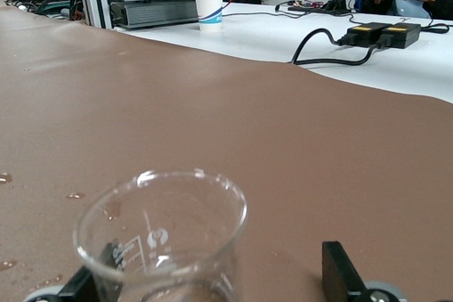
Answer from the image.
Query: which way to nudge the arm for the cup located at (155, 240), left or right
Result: left
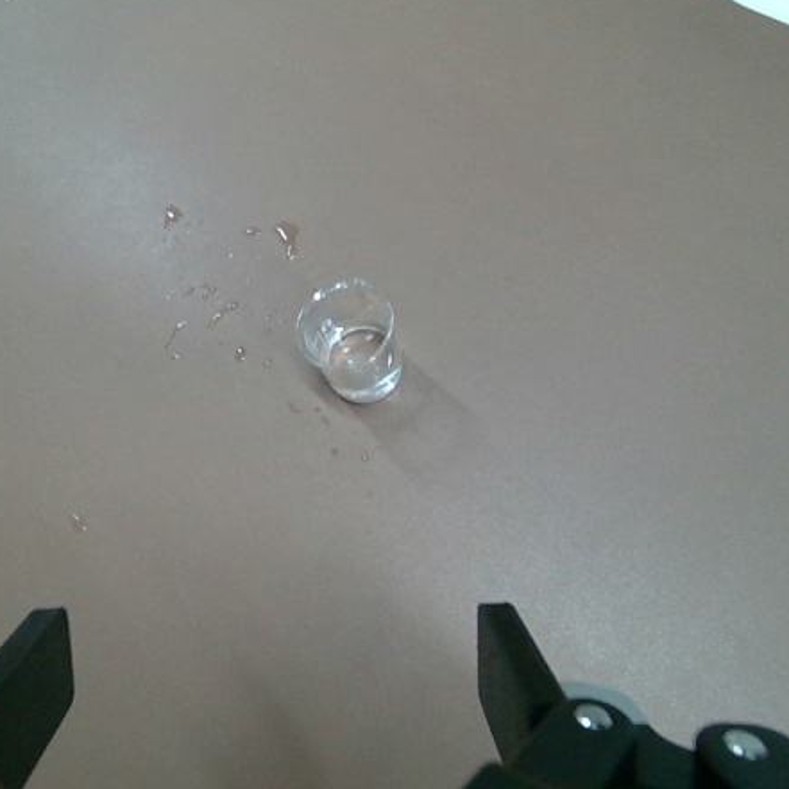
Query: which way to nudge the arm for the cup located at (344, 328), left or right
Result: right
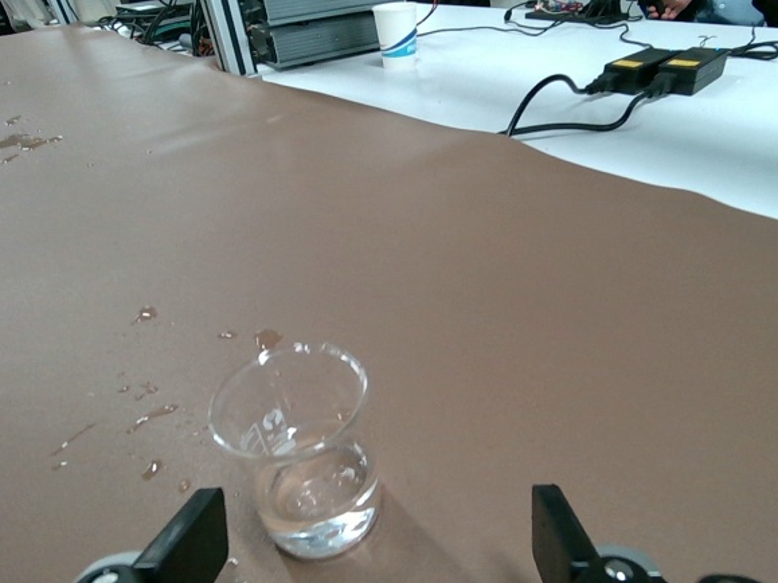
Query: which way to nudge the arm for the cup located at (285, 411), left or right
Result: left
